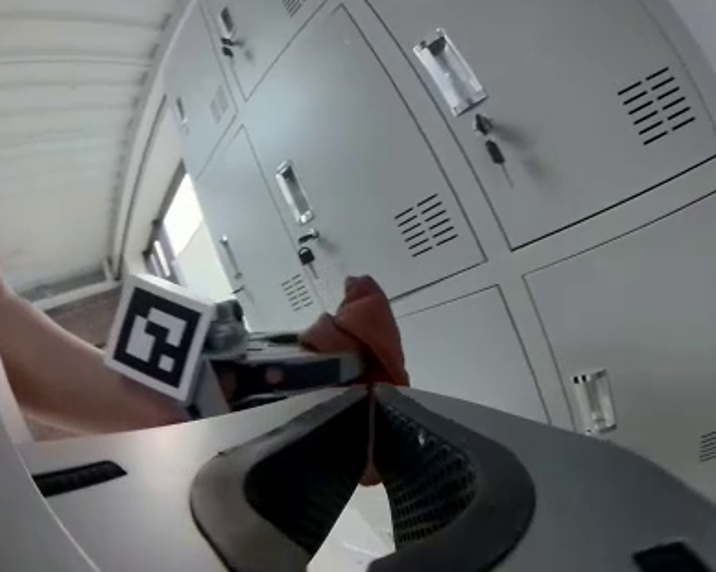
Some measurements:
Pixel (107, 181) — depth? 210.9 centimetres
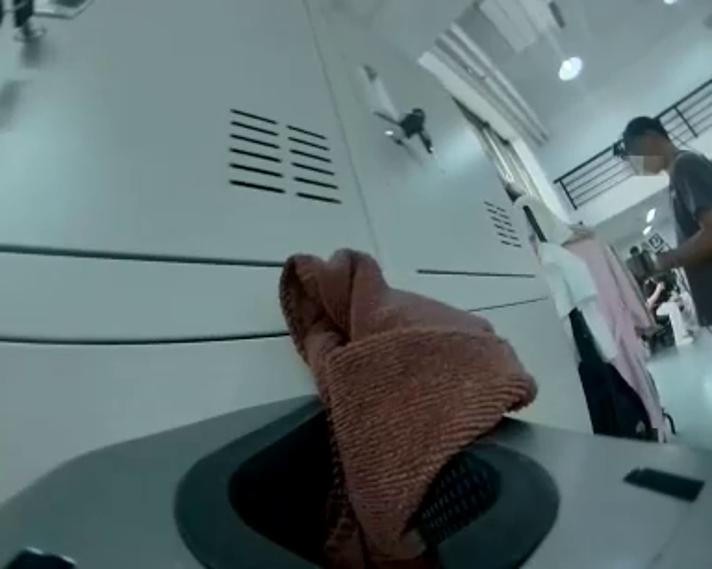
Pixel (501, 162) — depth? 426.9 centimetres
